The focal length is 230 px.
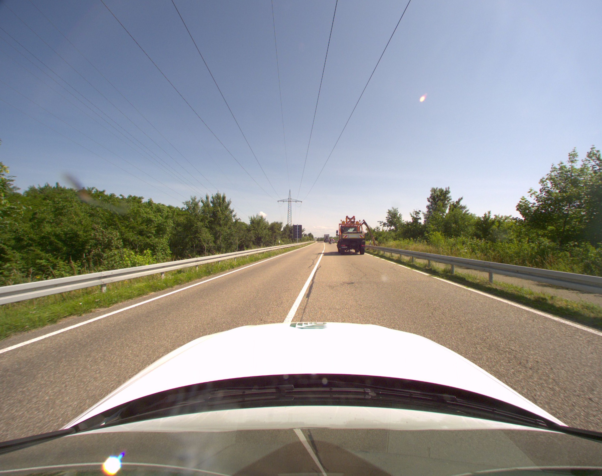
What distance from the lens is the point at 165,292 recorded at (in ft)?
21.9

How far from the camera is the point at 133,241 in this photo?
48.8 ft

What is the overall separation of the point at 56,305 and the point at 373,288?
7416 millimetres

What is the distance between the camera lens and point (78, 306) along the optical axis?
188 inches

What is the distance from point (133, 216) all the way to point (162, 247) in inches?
146

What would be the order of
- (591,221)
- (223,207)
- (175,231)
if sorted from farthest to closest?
(223,207) > (175,231) > (591,221)

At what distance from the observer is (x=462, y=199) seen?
117 feet

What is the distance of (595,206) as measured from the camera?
10626 mm

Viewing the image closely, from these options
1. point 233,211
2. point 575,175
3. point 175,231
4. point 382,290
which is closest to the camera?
point 382,290

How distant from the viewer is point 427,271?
31.6 ft

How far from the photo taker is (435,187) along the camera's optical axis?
35971 millimetres

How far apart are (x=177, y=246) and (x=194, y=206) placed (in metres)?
8.45

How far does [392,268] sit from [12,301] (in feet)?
38.9

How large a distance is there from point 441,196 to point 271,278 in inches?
1372

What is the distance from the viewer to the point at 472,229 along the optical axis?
23180 mm

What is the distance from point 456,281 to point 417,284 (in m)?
1.39

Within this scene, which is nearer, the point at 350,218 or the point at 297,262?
the point at 297,262

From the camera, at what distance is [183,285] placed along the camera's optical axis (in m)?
7.57

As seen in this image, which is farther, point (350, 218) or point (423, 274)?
point (350, 218)

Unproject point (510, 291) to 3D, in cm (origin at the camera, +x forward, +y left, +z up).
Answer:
(576, -524, -137)

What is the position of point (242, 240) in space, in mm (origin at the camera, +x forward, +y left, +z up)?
(37028, 10255, -624)

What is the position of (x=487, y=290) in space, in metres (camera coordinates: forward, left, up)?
(6.23, -5.05, -1.47)

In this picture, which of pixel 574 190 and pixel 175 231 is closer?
pixel 574 190
